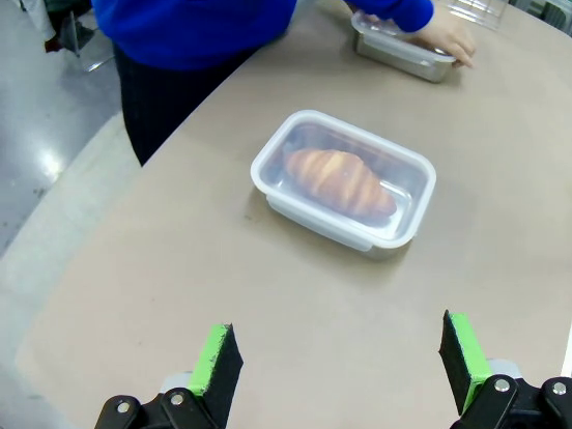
If you had to point to where the lid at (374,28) isn't, would you point left or right of centre?
Answer:
left
If the lid were nudged toward the picture's centre line, which way would it travel, left or right?
Answer:
left
